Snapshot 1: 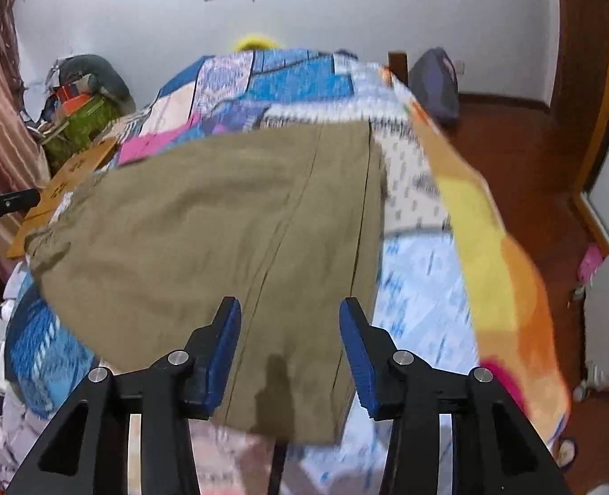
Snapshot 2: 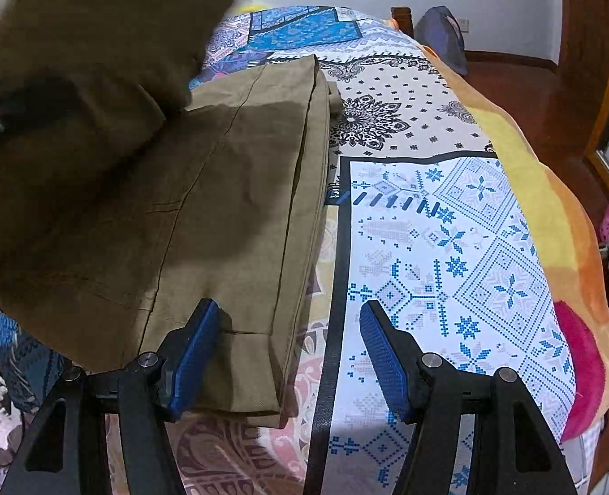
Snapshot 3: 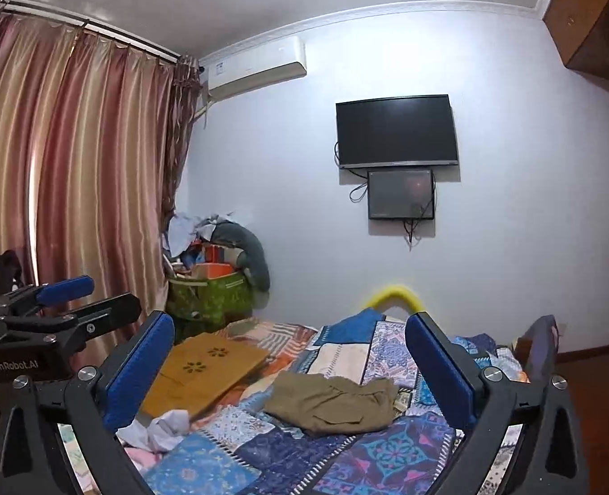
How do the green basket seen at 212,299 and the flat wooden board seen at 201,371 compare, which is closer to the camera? The flat wooden board
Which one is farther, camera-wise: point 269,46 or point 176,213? Point 176,213
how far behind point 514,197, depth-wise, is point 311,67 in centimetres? 40.2 centimeters
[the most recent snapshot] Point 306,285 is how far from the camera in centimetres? 185.7 centimeters
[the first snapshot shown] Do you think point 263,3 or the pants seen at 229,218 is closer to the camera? The pants seen at 229,218
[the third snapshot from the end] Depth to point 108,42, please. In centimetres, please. 103.4 centimeters
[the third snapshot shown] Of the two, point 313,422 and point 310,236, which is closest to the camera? Point 313,422
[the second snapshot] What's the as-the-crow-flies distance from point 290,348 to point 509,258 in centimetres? 13.4 centimeters
